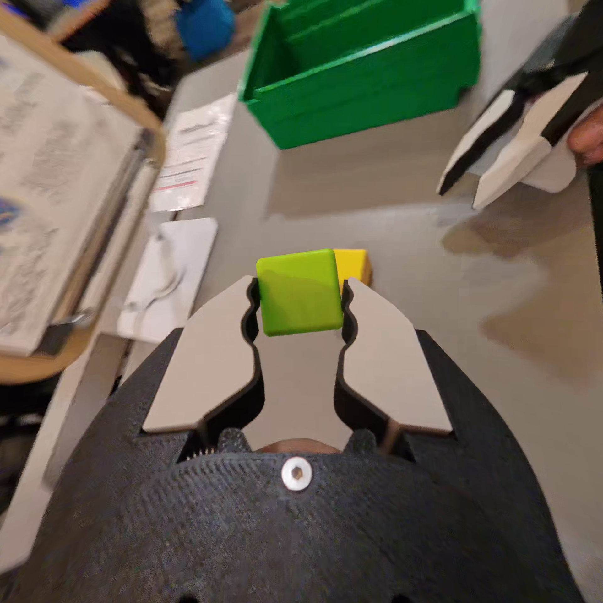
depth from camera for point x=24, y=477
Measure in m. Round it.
0.44
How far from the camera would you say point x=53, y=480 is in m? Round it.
0.41
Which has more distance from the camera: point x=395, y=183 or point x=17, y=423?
point x=17, y=423
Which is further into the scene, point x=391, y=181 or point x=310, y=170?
point x=310, y=170
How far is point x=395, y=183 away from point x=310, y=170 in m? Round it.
0.14
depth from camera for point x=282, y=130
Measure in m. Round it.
0.39
